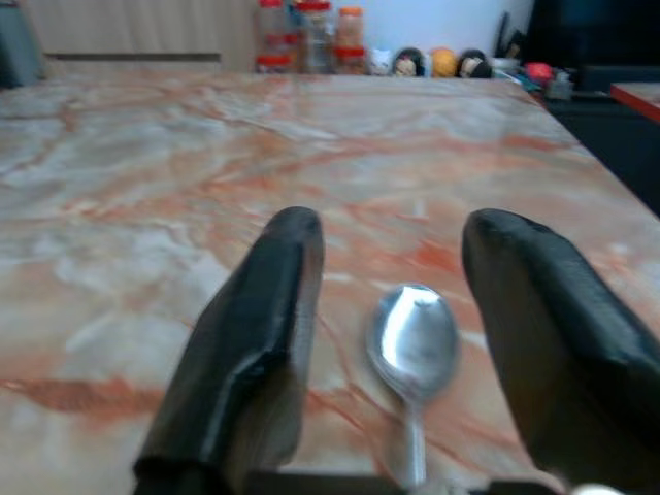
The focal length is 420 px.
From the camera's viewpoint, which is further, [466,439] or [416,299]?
[416,299]

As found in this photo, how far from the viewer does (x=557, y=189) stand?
35.0 cm

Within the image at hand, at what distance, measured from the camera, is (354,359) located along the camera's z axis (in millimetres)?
192

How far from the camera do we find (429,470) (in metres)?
0.147

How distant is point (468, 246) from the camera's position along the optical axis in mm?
103

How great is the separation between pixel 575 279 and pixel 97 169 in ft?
1.395

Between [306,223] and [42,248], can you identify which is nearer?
[306,223]

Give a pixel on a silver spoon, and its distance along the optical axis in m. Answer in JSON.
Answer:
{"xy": [415, 336], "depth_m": 0.183}

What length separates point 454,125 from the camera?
507mm

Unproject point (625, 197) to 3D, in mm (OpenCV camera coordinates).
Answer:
(237, -38, 338)

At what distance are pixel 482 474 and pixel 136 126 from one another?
1.696ft

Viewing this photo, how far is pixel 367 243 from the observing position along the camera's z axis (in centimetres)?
27.6

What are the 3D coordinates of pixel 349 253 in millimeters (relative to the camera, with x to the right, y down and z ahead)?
(11, 6, 267)

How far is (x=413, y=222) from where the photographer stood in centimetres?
30.0

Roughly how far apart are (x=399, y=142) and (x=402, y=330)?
12.04 inches

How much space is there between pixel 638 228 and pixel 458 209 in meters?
0.123

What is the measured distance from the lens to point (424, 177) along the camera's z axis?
36.8 cm

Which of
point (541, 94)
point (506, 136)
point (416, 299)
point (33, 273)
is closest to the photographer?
point (416, 299)
